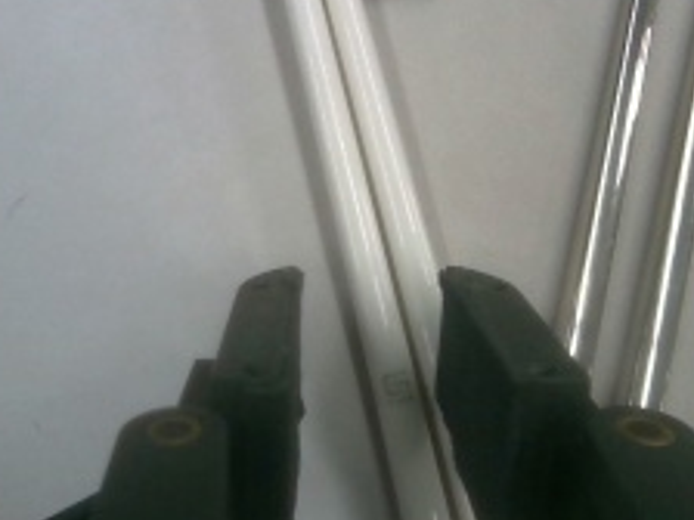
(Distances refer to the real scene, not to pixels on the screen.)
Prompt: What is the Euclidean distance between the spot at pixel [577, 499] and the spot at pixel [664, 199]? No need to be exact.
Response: 8 centimeters

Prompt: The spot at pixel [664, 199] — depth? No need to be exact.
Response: 13 centimeters

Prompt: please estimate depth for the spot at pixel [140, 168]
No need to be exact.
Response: 12 centimeters

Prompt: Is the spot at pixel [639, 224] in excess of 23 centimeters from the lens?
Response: No

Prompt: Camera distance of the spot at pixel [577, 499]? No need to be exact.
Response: 7 centimeters

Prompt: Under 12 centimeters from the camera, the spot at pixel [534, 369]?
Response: Yes

